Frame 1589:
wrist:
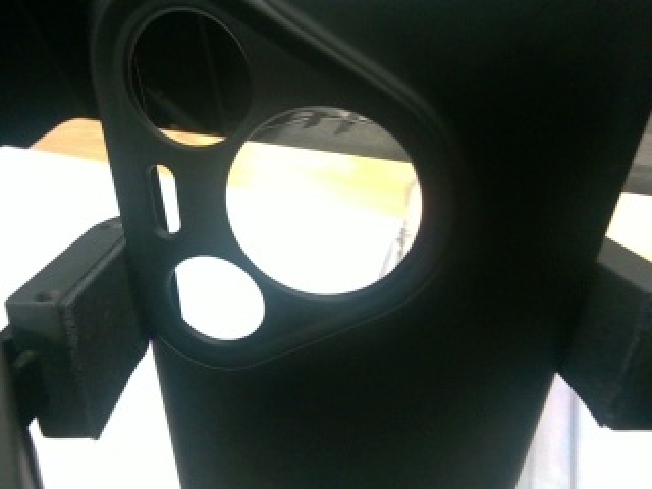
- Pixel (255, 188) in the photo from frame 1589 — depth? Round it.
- 46 cm
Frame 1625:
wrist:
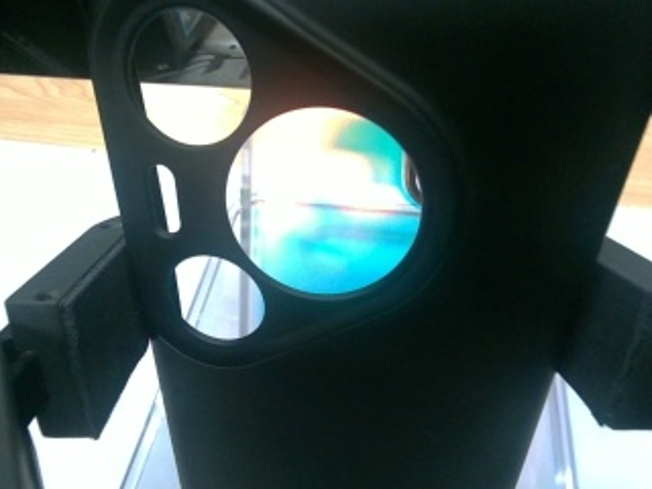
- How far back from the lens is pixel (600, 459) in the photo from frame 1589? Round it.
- 24 cm
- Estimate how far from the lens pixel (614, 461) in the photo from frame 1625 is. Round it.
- 16 cm
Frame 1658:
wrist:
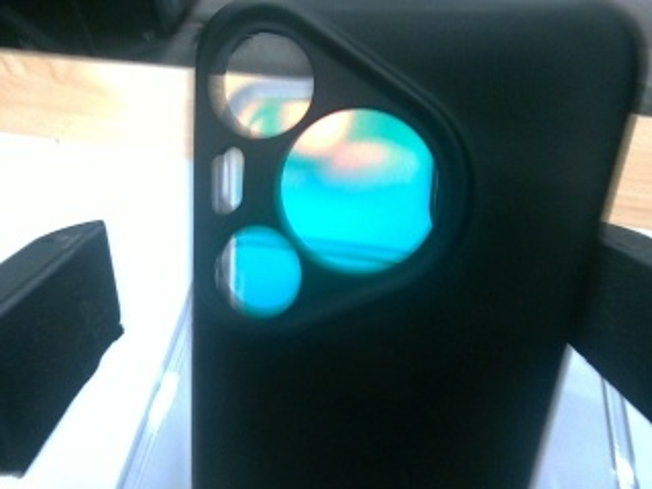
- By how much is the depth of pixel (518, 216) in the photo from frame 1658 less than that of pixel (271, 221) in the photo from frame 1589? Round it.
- 32 cm
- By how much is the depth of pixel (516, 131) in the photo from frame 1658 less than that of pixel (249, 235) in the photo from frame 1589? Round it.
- 31 cm
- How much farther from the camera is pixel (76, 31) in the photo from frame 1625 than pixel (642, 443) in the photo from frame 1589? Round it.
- 106 cm
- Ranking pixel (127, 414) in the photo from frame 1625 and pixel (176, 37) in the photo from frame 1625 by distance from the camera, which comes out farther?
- pixel (176, 37) in the photo from frame 1625
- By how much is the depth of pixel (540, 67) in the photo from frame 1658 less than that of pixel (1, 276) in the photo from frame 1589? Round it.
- 32 cm
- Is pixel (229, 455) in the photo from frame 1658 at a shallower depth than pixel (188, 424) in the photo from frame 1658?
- yes
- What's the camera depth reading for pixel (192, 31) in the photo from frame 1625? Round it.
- 159 cm
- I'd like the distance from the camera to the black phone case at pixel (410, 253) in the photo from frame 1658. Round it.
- 10 cm
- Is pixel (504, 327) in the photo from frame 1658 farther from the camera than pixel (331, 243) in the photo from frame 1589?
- no
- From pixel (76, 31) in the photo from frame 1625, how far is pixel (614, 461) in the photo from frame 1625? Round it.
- 161 cm
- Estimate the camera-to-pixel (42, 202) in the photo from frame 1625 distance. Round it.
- 26 cm
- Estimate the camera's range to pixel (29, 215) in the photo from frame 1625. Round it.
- 26 cm
